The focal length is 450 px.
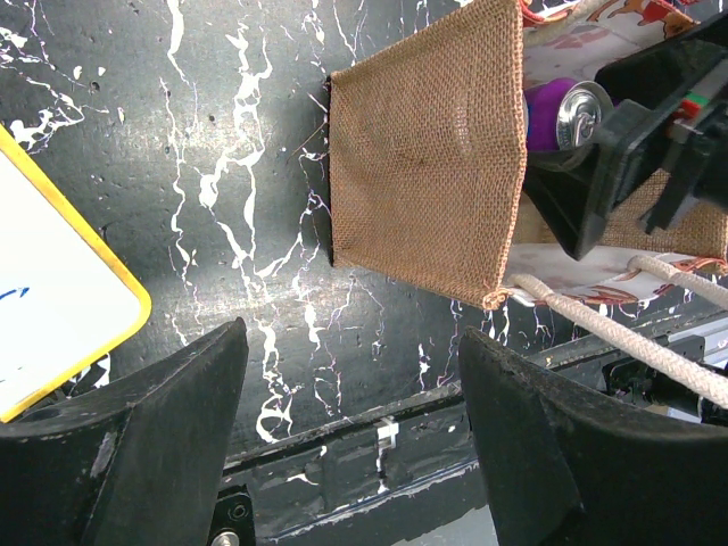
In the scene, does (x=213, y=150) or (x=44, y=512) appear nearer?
(x=44, y=512)

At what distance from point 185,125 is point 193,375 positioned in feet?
0.703

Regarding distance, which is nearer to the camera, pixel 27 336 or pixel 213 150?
pixel 27 336

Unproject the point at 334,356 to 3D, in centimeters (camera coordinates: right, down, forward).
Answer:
(-1.6, 6.1, 34.0)

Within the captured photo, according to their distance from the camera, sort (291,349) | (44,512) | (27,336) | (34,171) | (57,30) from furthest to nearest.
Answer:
1. (291,349)
2. (57,30)
3. (27,336)
4. (34,171)
5. (44,512)

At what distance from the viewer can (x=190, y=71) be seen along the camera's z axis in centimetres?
26.7

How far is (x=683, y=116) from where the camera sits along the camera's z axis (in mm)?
171

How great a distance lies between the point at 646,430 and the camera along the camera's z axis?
63 millimetres

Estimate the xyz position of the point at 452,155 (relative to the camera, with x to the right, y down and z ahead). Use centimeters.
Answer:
(4.6, -5.8, 21.5)

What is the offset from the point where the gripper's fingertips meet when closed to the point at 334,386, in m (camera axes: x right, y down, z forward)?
(-0.015, 0.066, 0.195)

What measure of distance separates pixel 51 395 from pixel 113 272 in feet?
0.290

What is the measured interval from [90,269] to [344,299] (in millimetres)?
174

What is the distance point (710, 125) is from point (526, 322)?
285mm

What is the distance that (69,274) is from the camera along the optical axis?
206 millimetres

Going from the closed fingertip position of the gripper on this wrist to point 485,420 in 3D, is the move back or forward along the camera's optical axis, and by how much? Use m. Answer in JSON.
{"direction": "back", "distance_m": 0.033}

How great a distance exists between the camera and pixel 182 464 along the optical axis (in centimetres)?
9.5

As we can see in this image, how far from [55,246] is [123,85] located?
0.367 feet

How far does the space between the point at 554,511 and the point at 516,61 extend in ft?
0.556

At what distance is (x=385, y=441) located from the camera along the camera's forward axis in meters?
0.377

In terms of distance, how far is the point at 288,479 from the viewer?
0.339 meters

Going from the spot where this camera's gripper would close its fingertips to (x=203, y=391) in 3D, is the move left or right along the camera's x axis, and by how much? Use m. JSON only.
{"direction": "left", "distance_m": 0.035}

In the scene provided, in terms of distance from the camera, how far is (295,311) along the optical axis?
0.320 m

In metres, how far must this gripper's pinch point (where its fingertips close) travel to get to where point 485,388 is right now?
0.050

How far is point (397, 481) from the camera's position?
38.7 cm

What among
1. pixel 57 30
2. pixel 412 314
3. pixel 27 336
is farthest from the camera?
pixel 412 314

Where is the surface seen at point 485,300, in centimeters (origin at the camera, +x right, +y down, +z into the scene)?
(5.6, 1.1, 19.5)

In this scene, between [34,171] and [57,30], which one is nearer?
[34,171]
